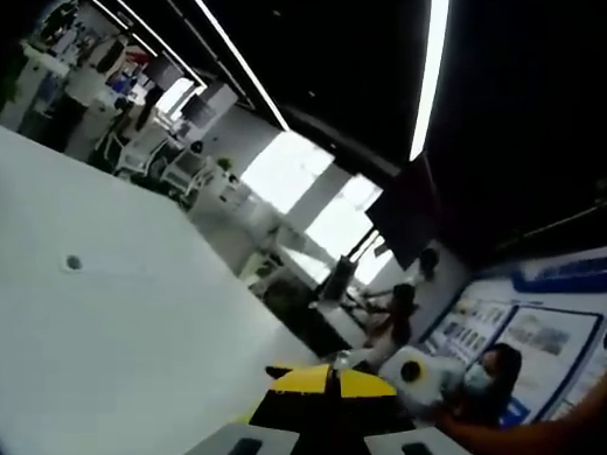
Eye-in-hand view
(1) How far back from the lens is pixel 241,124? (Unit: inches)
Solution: 230.3 in
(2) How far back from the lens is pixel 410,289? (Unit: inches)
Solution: 63.0 in
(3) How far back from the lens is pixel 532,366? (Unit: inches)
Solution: 36.9 in
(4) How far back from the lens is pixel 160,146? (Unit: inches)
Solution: 98.1 in
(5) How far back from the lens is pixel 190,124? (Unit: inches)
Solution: 131.4 in
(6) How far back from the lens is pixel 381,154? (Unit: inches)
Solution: 161.6 in
